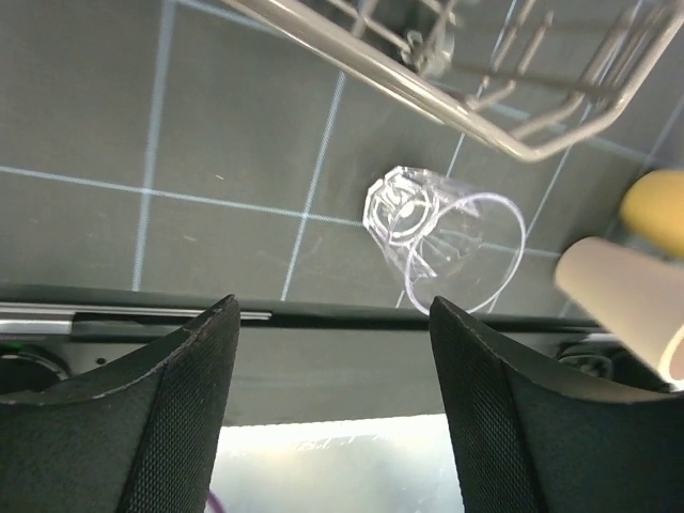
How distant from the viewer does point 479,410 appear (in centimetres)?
10.2

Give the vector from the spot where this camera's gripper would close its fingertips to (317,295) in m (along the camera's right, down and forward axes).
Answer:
(-0.017, 0.011, 0.188)

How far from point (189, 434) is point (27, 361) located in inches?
9.01

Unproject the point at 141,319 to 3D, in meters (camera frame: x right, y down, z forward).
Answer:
(-0.144, 0.043, 0.298)

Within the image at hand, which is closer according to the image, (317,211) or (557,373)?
(557,373)

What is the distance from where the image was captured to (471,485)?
107mm

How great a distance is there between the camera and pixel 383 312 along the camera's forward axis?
37.2 centimetres

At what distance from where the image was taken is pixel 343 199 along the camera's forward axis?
0.307 m

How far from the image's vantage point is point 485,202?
1.157ft

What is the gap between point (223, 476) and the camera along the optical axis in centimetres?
38.8

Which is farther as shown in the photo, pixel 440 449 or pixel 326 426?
pixel 440 449

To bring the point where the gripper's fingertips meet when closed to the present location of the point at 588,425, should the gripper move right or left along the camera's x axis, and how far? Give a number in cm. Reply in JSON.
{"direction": "right", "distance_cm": 3.7}

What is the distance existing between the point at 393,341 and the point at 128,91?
0.927 ft

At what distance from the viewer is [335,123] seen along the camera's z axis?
27.9 cm

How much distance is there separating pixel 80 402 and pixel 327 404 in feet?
1.144

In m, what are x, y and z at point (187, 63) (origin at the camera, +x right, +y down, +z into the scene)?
(-0.088, -0.110, 0.235)

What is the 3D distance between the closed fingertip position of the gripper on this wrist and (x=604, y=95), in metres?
0.127

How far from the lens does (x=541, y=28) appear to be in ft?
0.978

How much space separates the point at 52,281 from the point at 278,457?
0.255m

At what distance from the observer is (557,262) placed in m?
0.417

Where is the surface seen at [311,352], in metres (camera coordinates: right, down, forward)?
(-0.027, 0.080, 0.358)

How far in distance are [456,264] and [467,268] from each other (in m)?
0.014

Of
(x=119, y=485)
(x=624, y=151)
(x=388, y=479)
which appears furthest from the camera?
(x=388, y=479)

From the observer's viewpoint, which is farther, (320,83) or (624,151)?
(624,151)

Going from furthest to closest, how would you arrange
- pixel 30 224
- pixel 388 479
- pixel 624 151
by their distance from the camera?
pixel 388 479 > pixel 624 151 > pixel 30 224

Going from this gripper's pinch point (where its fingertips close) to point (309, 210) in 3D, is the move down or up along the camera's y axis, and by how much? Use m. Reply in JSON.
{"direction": "up", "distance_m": 0.053}

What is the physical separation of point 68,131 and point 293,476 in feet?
1.187
